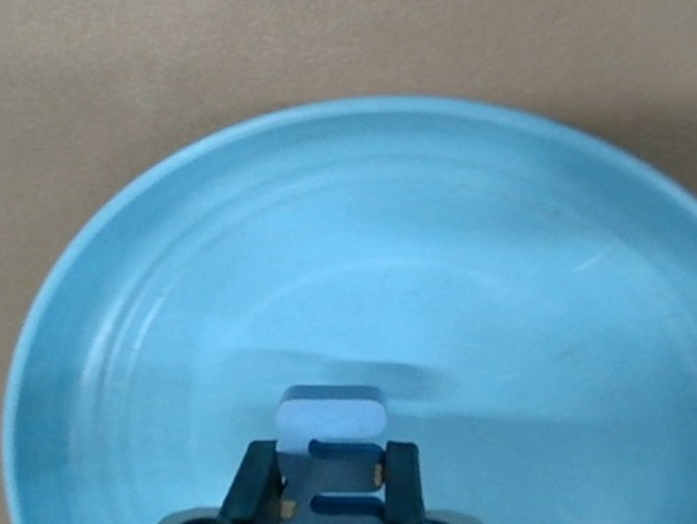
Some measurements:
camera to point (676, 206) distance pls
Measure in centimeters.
Approximately 13 centimeters
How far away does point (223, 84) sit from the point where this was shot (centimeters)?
Approximately 17 centimeters
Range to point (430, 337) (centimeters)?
Approximately 17 centimeters
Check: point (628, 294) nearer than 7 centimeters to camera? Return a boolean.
False
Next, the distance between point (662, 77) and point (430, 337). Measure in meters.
Approximately 0.08 meters
